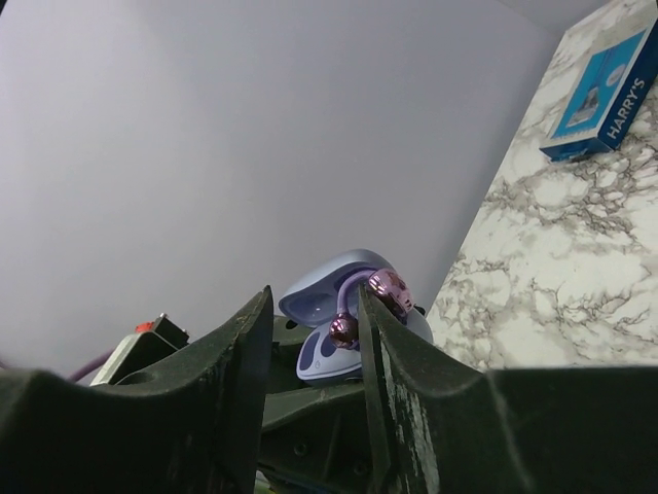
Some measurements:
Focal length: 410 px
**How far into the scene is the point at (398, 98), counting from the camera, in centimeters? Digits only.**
76.5

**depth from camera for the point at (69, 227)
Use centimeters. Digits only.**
69.6

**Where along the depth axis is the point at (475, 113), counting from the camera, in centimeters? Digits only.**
78.5

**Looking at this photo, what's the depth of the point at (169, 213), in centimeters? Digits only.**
71.7

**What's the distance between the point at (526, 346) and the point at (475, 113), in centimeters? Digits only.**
49.2

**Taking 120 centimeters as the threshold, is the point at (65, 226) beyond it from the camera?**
no

